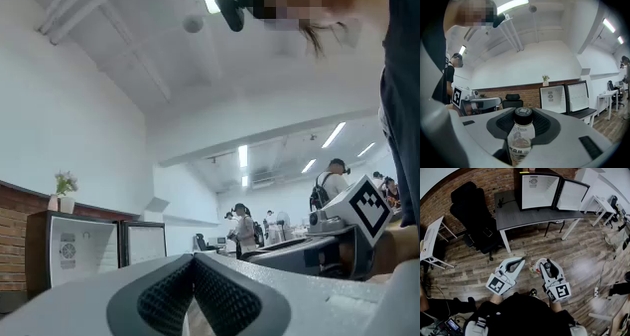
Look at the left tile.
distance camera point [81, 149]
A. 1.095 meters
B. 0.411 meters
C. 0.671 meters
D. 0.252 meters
A
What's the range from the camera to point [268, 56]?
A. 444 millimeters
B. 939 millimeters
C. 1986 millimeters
C
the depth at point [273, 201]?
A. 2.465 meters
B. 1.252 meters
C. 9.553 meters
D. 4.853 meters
D
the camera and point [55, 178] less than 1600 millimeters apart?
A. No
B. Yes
B
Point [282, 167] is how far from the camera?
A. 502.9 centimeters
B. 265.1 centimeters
A
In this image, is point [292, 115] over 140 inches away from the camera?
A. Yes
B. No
B
